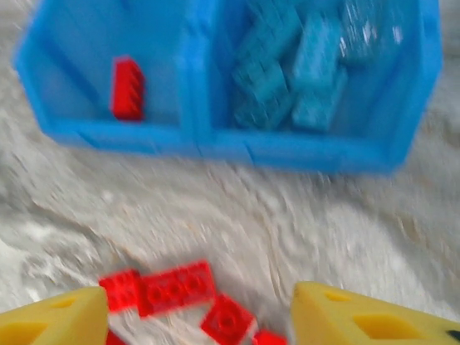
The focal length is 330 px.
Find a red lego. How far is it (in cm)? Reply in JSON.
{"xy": [228, 322], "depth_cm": 24.5}
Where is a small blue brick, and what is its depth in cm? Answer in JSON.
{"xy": [315, 65], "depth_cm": 27.7}
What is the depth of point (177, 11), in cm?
39.1
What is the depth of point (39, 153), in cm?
36.4
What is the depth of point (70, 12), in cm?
30.7
